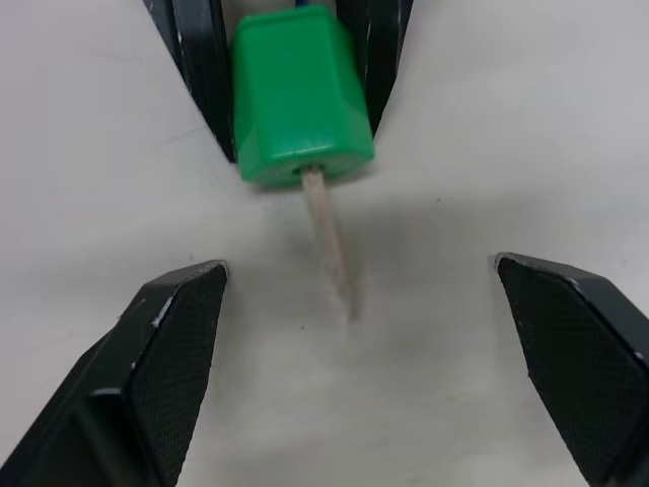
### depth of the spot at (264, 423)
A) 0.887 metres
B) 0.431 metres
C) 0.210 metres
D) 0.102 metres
D) 0.102 metres

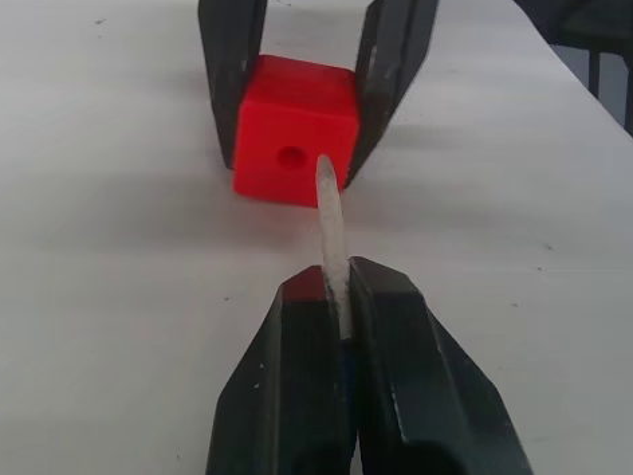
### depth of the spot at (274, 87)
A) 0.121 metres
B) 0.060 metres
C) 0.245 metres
A) 0.121 metres

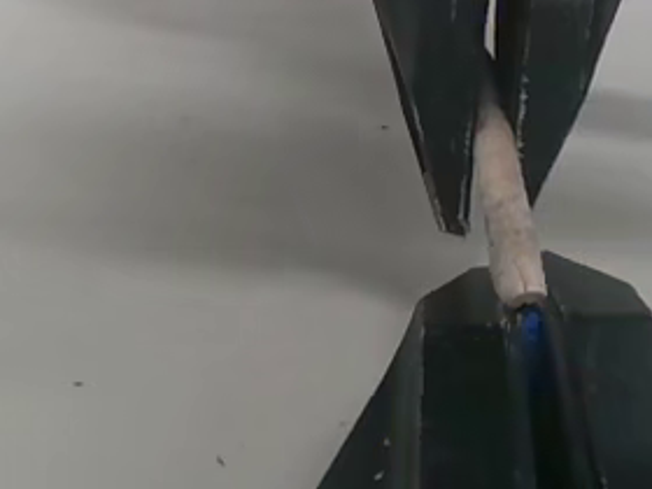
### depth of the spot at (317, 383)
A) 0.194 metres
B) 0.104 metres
B) 0.104 metres

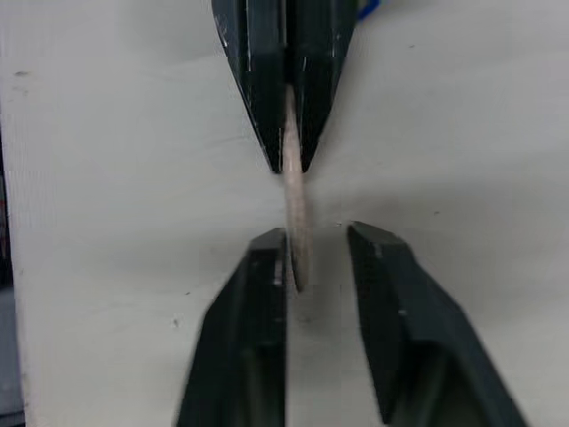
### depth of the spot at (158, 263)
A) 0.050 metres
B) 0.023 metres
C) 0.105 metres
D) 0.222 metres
C) 0.105 metres

